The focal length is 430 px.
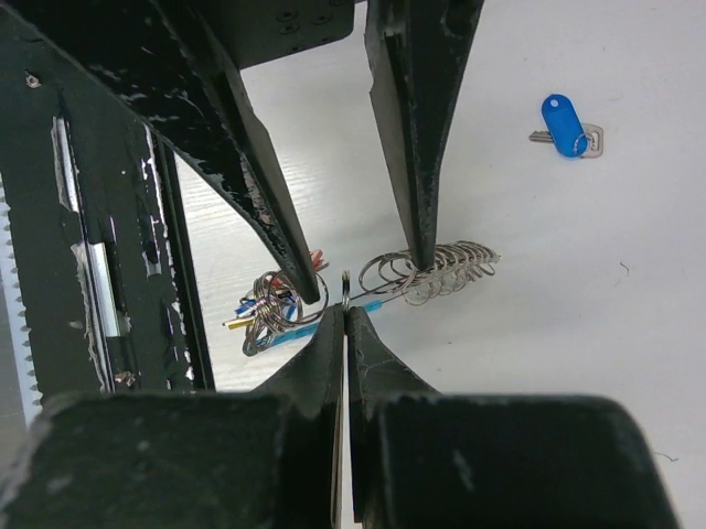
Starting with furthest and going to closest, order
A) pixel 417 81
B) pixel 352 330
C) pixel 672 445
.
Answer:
1. pixel 672 445
2. pixel 352 330
3. pixel 417 81

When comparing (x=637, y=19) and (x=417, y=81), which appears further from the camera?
(x=637, y=19)

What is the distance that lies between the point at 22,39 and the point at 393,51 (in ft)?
1.175

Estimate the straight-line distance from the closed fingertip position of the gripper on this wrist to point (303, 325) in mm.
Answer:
165

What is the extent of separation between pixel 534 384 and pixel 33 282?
370 mm

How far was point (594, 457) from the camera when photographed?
0.031m

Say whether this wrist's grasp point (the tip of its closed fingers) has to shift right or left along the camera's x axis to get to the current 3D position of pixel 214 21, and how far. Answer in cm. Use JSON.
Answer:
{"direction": "left", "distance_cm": 3.2}

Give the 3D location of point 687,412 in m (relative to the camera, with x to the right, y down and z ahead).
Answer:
(0.237, 0.104, 0.302)

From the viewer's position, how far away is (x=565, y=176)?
0.310 metres

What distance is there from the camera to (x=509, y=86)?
1.026 feet

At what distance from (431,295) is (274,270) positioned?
115 millimetres

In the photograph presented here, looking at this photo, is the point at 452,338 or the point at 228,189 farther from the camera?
the point at 452,338

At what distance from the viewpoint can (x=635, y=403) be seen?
0.303m

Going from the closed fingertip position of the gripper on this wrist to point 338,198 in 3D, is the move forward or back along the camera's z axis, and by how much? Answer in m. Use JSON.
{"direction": "forward", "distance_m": 0.163}

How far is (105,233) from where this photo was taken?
313mm

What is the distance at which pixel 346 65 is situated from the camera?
0.316 m

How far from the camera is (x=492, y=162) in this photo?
1.021ft

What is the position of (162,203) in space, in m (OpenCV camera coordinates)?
(-0.140, -0.046, 0.315)

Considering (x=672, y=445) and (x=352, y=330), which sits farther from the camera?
(x=672, y=445)

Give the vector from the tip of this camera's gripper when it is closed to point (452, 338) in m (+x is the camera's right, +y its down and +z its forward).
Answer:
(0.073, 0.035, 0.158)

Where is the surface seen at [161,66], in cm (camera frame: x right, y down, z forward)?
(-3.4, -3.5, 7.5)

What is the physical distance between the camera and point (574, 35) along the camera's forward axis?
313mm

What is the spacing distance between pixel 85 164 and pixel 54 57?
83 millimetres

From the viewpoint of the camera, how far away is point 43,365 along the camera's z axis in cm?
30.9

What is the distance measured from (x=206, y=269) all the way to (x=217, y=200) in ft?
0.169

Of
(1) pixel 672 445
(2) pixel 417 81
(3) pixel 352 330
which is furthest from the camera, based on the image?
(1) pixel 672 445

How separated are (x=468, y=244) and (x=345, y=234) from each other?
3.47 inches
